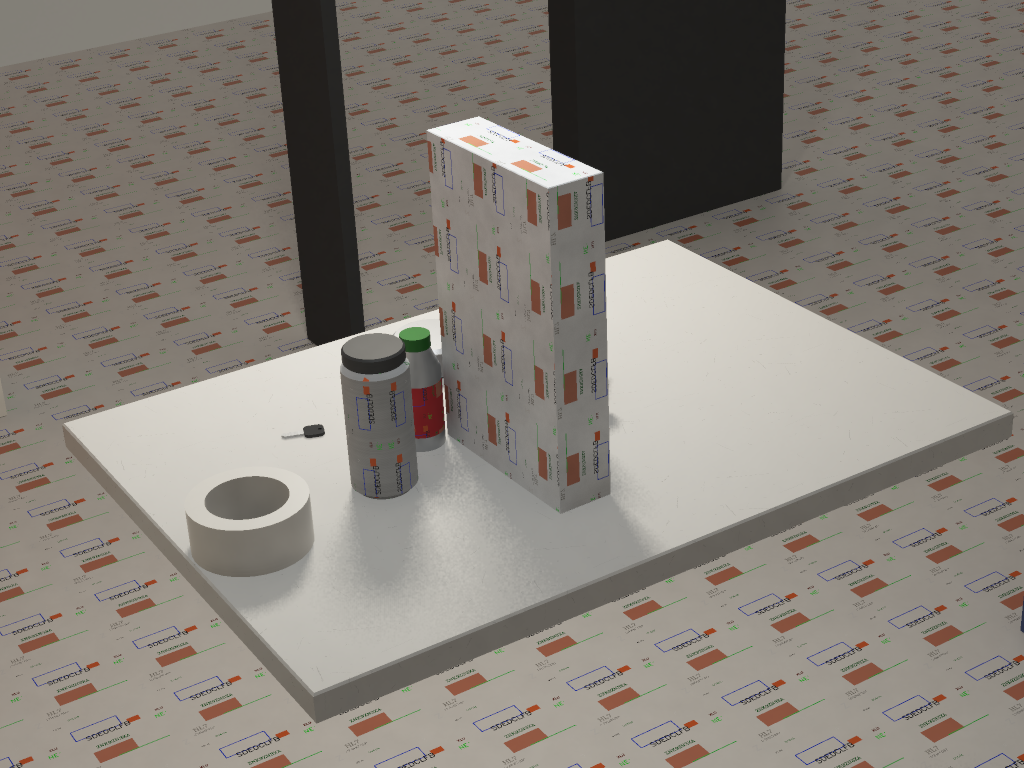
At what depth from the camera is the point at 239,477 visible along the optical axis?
64.90 inches

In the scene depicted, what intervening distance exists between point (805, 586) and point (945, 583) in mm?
235

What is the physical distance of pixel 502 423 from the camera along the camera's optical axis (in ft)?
5.577

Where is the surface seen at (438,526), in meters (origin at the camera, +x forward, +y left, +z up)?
(1.649, 0.067, -0.130)

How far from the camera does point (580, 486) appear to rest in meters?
1.660

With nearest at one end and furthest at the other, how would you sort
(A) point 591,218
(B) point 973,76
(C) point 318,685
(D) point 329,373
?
(C) point 318,685 < (A) point 591,218 < (D) point 329,373 < (B) point 973,76

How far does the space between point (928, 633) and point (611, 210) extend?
5.713 ft

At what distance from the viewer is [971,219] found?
14.604ft

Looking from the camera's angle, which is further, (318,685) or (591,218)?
(591,218)

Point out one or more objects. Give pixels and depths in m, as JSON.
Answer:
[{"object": "bottle", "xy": [425, 389], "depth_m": 1.744}, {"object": "jar", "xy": [378, 415], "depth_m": 1.649}]

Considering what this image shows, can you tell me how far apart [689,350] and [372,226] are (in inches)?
107.04

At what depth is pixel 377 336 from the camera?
1.670m

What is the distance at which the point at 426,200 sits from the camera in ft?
15.514

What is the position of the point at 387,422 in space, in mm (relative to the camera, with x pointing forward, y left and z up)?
(1654, 114, -35)

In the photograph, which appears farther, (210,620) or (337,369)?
(210,620)

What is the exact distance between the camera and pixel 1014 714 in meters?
2.732

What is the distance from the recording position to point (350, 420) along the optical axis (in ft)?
5.459

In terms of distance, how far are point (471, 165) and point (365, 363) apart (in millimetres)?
201
